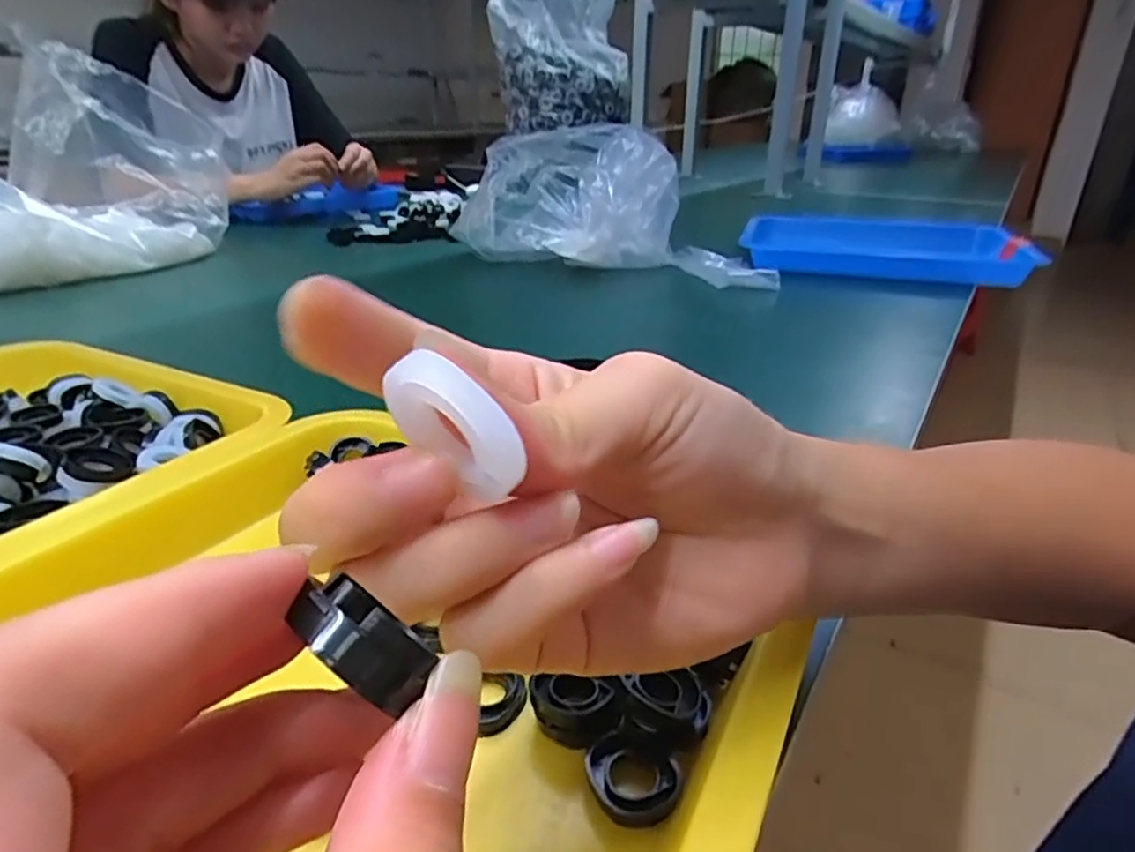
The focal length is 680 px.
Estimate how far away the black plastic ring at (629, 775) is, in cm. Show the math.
Endpoints: (586, 778), (683, 778)
Actual size ≈ 2.7 cm
Apparent size = 683 - 586 = 97 px
Depth = focal length * actual size / apparent size = 680 * 2.7 / 97 = 18.9 cm
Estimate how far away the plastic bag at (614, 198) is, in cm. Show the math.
Endpoints: (451, 235), (779, 272)
Actual size ≈ 37.1 cm
Apparent size = sqrt((779 - 451)^2 + (272 - 235)^2) = 330 px
Depth = focal length * actual size / apparent size = 680 * 37.1 / 330 = 76.4 cm
